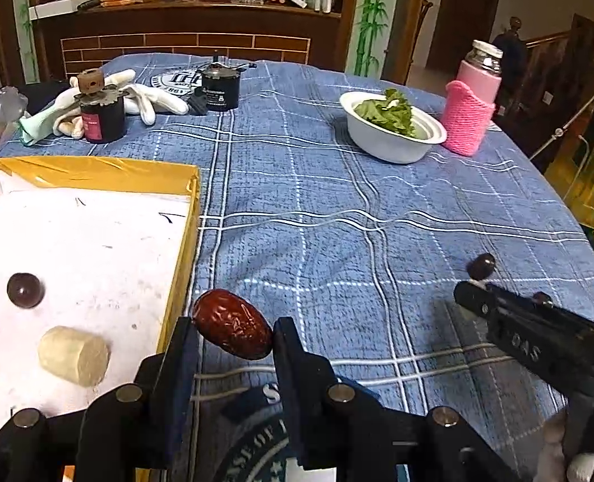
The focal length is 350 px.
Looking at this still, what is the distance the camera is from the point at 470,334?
0.842ft

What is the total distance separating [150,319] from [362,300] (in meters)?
0.16

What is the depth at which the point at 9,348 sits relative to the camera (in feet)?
0.54

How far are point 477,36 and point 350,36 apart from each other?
13.278ft

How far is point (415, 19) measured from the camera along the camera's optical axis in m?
1.06

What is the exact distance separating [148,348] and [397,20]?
1.43m

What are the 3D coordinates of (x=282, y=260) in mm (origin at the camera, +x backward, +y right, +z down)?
(-274, -11, 15)

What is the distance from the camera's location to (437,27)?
3.72 m

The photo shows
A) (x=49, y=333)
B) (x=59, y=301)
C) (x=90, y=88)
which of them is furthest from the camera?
(x=90, y=88)

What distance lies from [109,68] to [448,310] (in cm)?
70.1

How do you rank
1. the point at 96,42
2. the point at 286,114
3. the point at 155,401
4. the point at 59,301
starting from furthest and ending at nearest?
the point at 96,42, the point at 286,114, the point at 59,301, the point at 155,401

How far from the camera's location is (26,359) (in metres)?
0.17

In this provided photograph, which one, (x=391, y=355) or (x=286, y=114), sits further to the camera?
(x=286, y=114)

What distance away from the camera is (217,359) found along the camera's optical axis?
0.667 feet

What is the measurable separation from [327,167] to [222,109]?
0.613 feet

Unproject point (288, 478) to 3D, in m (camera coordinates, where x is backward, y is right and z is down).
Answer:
(-0.158, 0.001, 0.130)

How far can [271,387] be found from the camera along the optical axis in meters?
0.19

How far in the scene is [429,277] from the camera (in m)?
0.30

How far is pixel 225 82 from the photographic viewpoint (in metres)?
0.44

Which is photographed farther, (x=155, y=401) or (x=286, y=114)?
(x=286, y=114)

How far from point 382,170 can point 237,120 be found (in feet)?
0.65

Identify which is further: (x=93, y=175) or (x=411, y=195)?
(x=411, y=195)

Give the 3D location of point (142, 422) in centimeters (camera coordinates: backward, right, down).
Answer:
(-6.5, -3.3, 4.2)
